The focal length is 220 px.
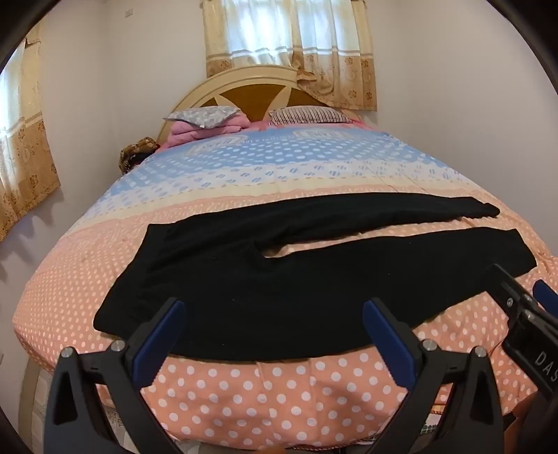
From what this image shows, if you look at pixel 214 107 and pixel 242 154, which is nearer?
pixel 242 154

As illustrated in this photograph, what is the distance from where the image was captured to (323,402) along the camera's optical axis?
5.93 inches

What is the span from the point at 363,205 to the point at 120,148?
7.194 ft

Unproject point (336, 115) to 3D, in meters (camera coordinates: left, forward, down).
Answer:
(-0.483, 1.377, -0.938)

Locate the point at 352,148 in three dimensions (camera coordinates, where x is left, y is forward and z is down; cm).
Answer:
(-32.1, 76.8, -36.3)

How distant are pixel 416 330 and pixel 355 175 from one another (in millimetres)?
457

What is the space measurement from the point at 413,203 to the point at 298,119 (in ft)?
4.184

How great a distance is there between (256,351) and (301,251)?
6.26 inches

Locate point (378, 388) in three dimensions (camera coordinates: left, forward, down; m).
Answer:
(-0.101, 0.150, 0.142)

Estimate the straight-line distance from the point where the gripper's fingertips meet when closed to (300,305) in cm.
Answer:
12.2

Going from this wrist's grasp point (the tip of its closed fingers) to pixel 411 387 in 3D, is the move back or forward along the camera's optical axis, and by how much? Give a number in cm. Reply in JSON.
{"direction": "back", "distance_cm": 8.0}

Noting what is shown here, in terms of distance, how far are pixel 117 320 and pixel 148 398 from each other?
0.129 metres

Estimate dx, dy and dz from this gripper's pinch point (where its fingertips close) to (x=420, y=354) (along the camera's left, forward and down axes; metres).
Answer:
(-0.055, -0.074, 0.008)

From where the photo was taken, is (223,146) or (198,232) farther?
(223,146)

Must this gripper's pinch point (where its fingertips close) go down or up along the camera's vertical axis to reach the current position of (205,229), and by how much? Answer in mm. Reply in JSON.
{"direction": "up", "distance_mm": 52}

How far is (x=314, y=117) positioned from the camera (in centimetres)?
136.2

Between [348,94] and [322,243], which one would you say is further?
[348,94]

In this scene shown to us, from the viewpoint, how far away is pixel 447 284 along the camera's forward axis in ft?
0.718

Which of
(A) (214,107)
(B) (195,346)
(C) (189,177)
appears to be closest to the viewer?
(B) (195,346)

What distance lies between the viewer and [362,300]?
231 millimetres

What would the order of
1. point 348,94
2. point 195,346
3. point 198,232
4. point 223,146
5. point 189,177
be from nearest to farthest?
1. point 195,346
2. point 198,232
3. point 189,177
4. point 223,146
5. point 348,94

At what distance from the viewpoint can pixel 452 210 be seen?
33.7 centimetres

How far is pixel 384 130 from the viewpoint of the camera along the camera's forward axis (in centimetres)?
164.9

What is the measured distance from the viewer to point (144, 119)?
4.819 ft

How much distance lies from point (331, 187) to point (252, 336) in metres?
0.387

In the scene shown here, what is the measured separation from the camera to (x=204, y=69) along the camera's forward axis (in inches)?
51.49

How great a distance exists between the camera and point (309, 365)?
0.183m
